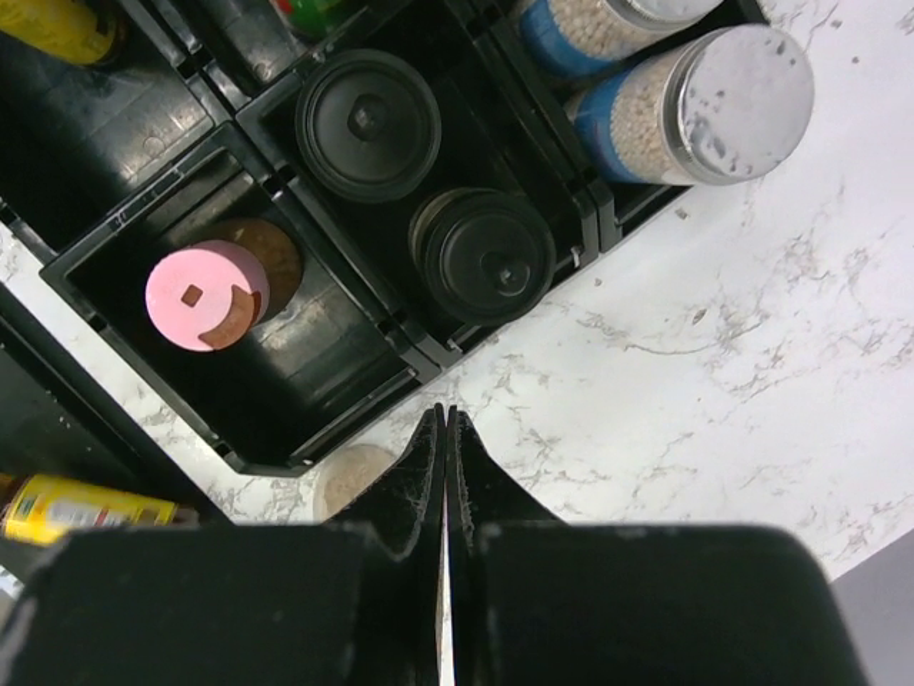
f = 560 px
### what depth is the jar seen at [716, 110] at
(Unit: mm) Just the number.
212

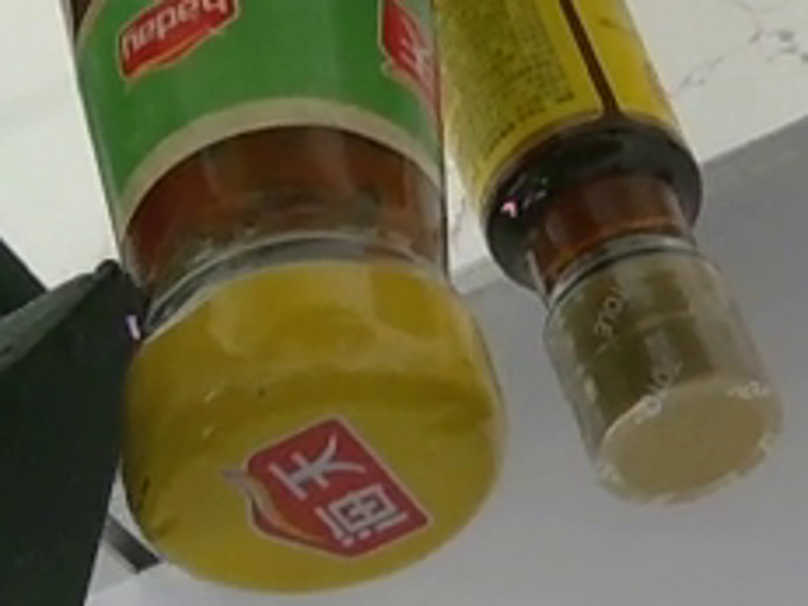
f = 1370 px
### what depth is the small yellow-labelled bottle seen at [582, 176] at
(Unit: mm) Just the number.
213

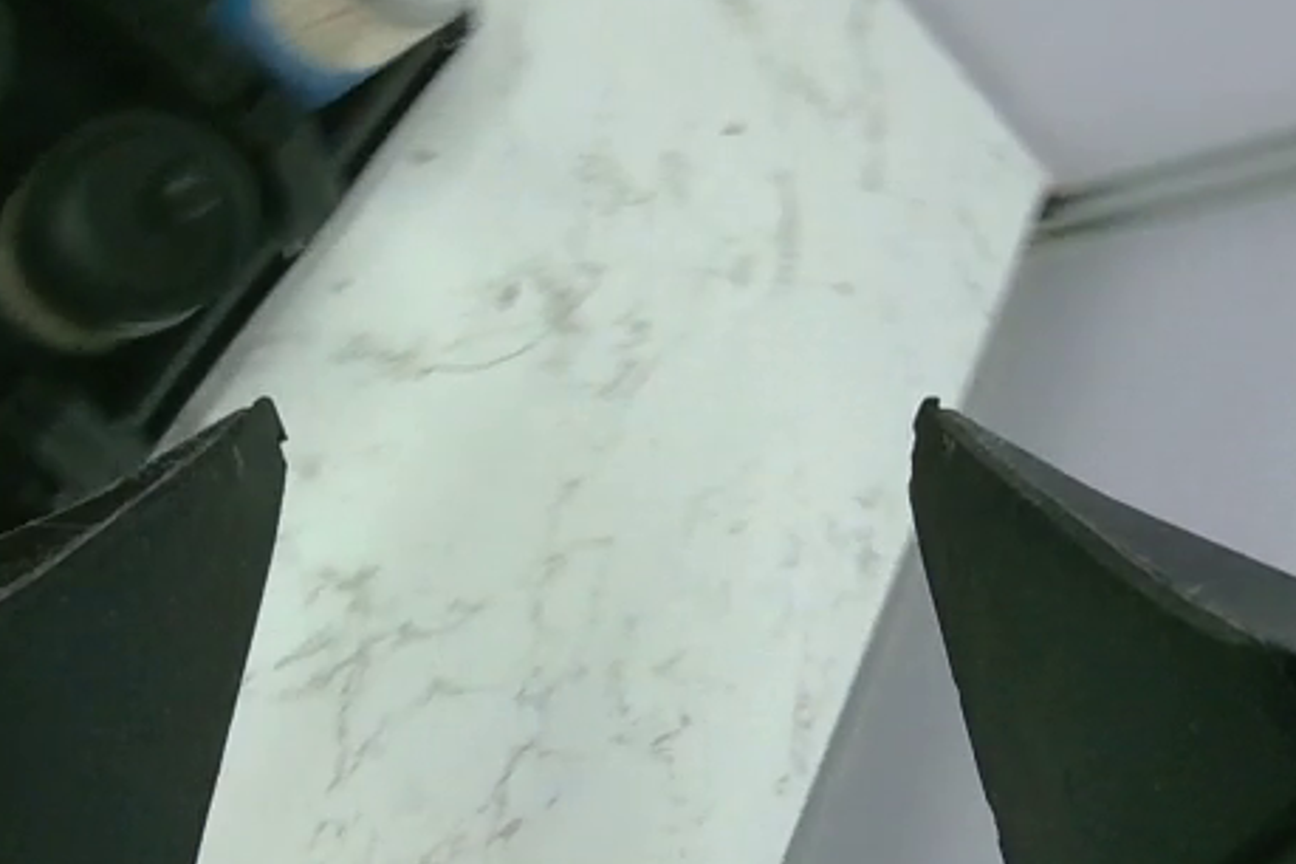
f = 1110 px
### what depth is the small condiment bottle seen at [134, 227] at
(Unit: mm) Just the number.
310

